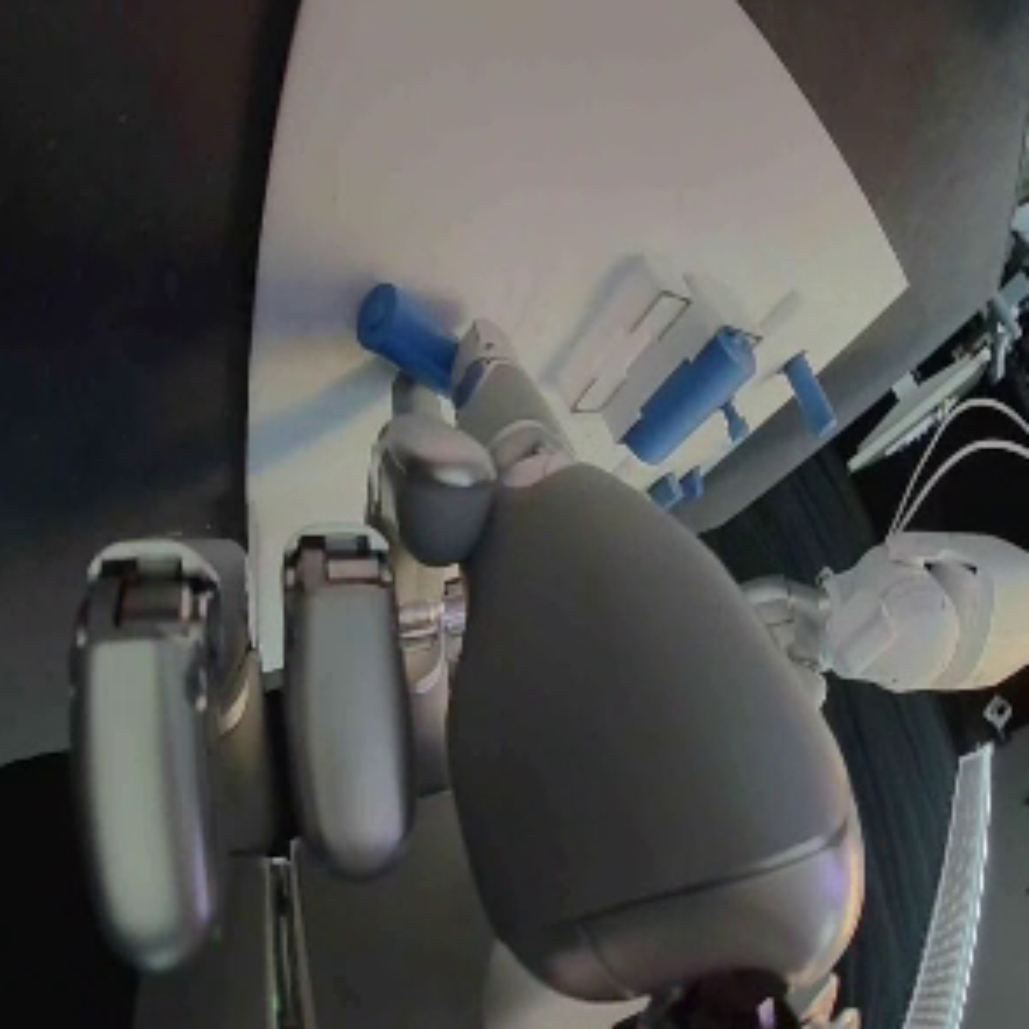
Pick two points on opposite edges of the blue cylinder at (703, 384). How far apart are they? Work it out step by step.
True size ≈ 6.0 cm
Edge pixels: (635, 453), (746, 341)
Apparent size = √((746 - 635)² + (453 - 341)²) = 158 px
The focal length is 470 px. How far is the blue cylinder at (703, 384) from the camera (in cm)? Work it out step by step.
Distance from the camera = focal length · true size / apparent size = 470 · 6.0 / 158 = 17.8 cm
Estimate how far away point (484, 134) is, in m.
0.088
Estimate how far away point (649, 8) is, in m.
0.076
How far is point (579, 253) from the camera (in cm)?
12.9
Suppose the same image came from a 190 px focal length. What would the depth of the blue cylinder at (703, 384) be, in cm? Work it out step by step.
Distance from the camera = focal length · true size / apparent size = 190 · 6.0 / 158 = 7.2 cm
